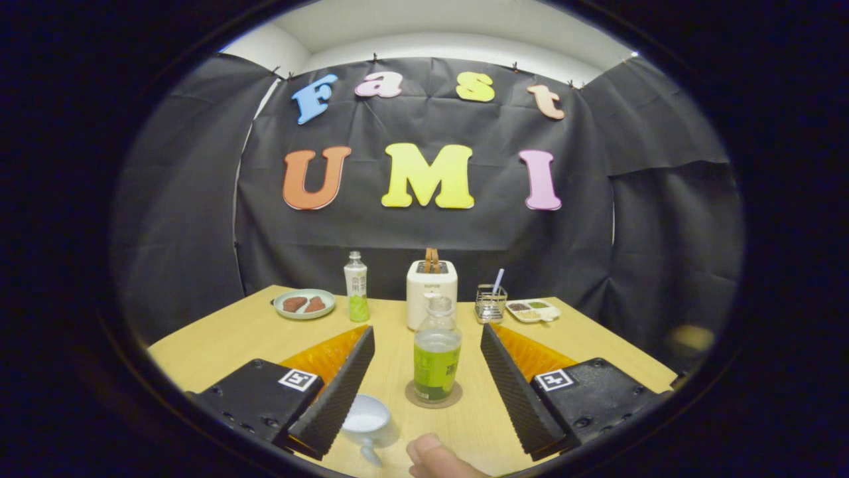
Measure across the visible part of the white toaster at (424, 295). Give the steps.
Actual span ≈ 12.2 cm
Opposite edges: (406, 295), (456, 295)
Span in the image = 456 − 406 = 50 px
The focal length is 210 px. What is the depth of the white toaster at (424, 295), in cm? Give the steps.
Distance = focal length × actual span / span in the image = 210 × 12.2 / 50 = 51.2 cm
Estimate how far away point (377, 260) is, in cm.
78.4
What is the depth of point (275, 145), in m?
0.71
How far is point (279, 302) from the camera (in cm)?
53.8
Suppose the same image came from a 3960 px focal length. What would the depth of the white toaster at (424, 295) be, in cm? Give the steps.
Distance = focal length × actual span / span in the image = 3960 × 12.2 / 50 = 966.2 cm
